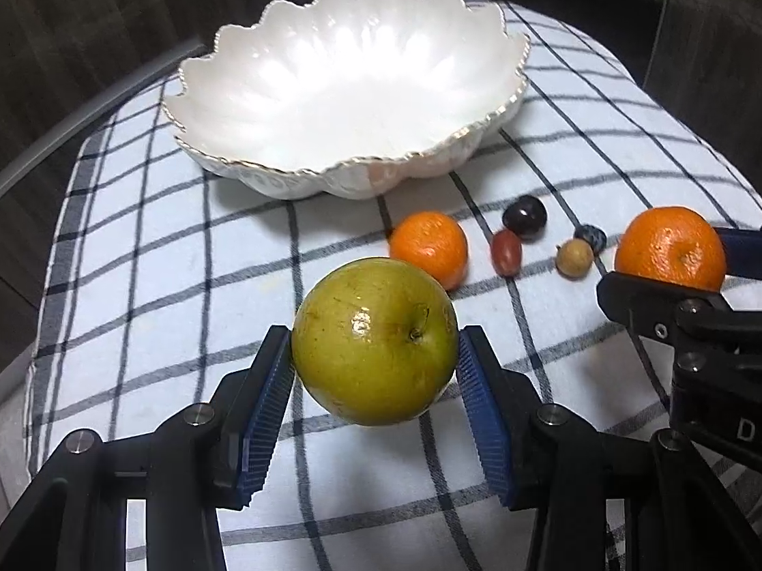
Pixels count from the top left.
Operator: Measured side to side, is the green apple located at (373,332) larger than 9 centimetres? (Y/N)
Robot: N.
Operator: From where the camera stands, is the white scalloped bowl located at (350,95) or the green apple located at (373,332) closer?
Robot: The green apple is nearer.
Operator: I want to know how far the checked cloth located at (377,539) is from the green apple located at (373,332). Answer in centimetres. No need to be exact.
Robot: My estimate is 13 centimetres.
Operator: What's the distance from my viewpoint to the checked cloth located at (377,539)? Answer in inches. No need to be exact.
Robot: Estimated at 6 inches.
